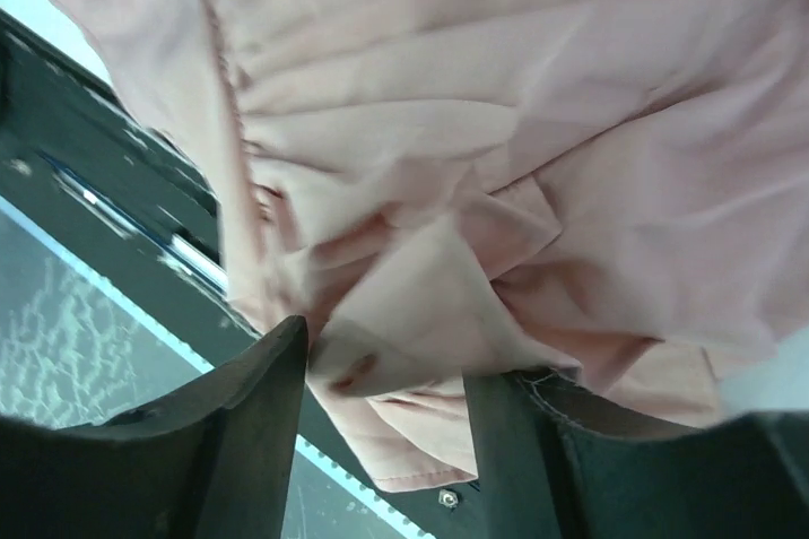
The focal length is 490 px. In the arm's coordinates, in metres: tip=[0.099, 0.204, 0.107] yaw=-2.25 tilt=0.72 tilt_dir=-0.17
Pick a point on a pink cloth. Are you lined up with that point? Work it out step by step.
Pink cloth: at (538, 180)
Spot straight below the gripper: (382, 324)
Error right in the image: about 0.038 m
Error up in the image: about 0.041 m
Image right, in the arm's axes = (cos(yaw), sin(yaw)) = (cos(-2.25), sin(-2.25)) = (-0.628, -0.778)
Image up, in the arm's axes = (-sin(yaw), cos(yaw)) = (0.778, -0.628)
Move = error right * image right + error up * image up = 0.038 * (-0.628, -0.778) + 0.041 * (0.778, -0.628) = (0.008, -0.055) m
Goal = tip + move = (0.099, 0.204) + (0.008, -0.055) = (0.107, 0.149) m
Length of the move = sqrt(0.008^2 + (-0.055)^2) = 0.056 m
Lined up (within 0.02 m)? 0.056 >= 0.02, so no
